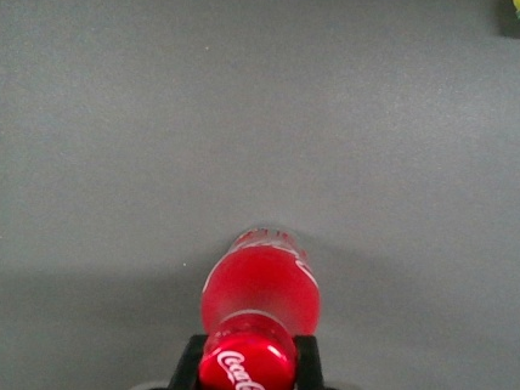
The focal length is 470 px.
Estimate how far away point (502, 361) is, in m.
0.312
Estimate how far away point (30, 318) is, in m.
0.316
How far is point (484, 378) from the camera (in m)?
0.313
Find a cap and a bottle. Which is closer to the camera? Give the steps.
Cap: pixel (250, 355), depth ≈ 11.9 cm
Bottle: pixel (261, 292), depth ≈ 16.7 cm
Comparison: 11.9 < 16.7
Closer to the camera: cap
